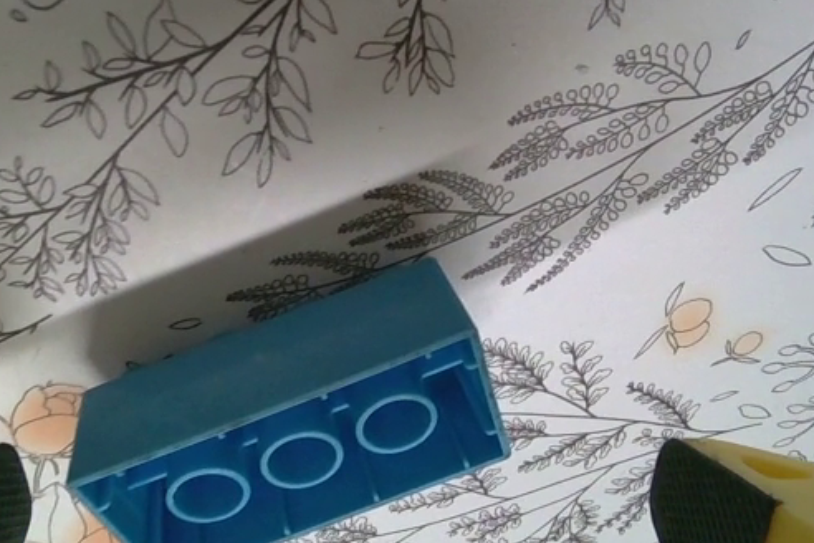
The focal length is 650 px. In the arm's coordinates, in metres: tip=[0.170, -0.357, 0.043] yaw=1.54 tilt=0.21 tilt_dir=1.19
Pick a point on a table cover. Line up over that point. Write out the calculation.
Table cover: pixel (285, 4)
Where the gripper would land: (327, 435)
Gap right in the picture ≈ -0.001 m
Gap up in the picture ≈ 0.061 m
Picture right, in the arm's axes = (cos(yaw), sin(yaw)) = (cos(1.54), sin(1.54)) = (0.031, 1.000)
Picture up, in the arm's axes = (-sin(yaw), cos(yaw)) = (-1.000, 0.031)
Move = gap right × picture right + gap up × picture up = -0.001 × (0.031, 1.000) + 0.061 × (-1.000, 0.031) = (-0.061, 0.001) m
Target = tip + move = (0.170, -0.357) + (-0.061, 0.001) = (0.109, -0.356) m
Distance to move = √((-0.061)² + 0.001²) = 0.061 m
Lined up before moving (within 0.02 m)? 0.061 ≥ 0.02, so no
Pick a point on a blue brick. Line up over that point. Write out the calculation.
Blue brick: pixel (285, 408)
Where the gripper would land: (327, 435)
Gap right in the picture ≈ -0.006 m
Gap up in the picture ≈ 0.011 m
Picture right, in the arm's axes = (cos(yaw), sin(yaw)) = (cos(1.54), sin(1.54)) = (0.031, 1.000)
Picture up, in the arm's axes = (-sin(yaw), cos(yaw)) = (-1.000, 0.031)
Move = gap right × picture right + gap up × picture up = -0.006 × (0.031, 1.000) + 0.011 × (-1.000, 0.031) = (-0.011, -0.006) m
Target = tip + move = (0.170, -0.357) + (-0.011, -0.006) = (0.159, -0.363) m
Distance to move = √((-0.011)² + (-0.006)²) = 0.013 m
Lined up before moving (within 0.02 m)? 0.013 < 0.02, so yes
